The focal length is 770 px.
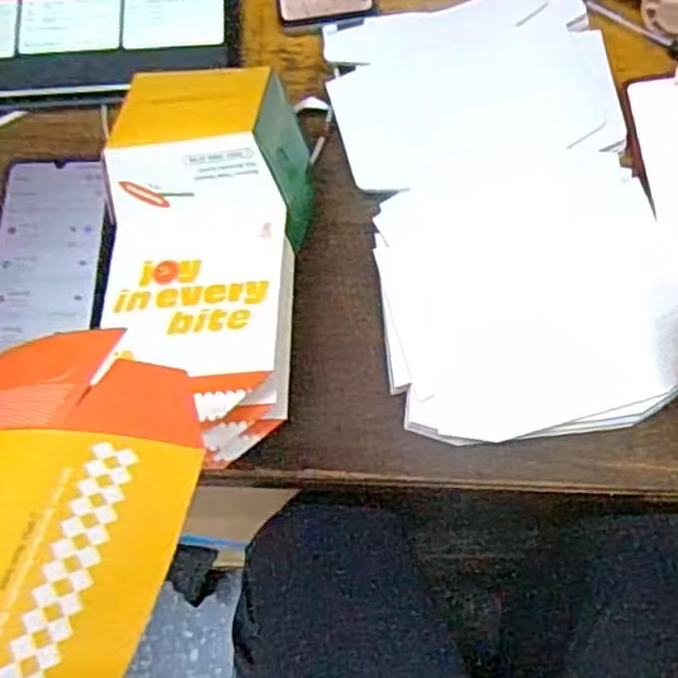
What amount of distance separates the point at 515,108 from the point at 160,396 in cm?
37.5

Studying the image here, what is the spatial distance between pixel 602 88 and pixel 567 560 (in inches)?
13.92

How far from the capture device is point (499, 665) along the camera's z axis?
1.860ft

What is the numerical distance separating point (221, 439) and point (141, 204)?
0.151 m

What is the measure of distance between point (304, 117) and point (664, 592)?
44.4cm

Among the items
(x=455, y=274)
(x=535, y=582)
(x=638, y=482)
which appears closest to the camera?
(x=638, y=482)

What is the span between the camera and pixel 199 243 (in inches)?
18.75

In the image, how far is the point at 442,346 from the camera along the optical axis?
490mm

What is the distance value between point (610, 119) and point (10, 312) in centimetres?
42.6

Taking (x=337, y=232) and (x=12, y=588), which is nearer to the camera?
(x=12, y=588)

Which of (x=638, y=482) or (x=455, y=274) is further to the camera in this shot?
(x=455, y=274)

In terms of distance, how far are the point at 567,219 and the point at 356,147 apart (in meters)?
0.153

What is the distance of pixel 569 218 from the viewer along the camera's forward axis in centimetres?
51.4

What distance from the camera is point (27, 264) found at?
0.547 m

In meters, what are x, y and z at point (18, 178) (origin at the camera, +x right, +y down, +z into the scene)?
(-0.221, -0.111, 0.566)

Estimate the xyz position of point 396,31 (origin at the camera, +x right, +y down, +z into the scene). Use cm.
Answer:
(4.3, -22.6, 57.9)

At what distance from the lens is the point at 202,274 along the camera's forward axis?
18.46 inches

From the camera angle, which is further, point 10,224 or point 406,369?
point 10,224

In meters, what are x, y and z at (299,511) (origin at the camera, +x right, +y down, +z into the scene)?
(-0.031, 0.141, 0.631)

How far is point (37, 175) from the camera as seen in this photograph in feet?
1.857

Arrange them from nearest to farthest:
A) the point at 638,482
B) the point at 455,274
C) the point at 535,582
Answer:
the point at 638,482 < the point at 455,274 < the point at 535,582

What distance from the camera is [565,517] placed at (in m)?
0.599

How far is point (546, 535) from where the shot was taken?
59.9cm
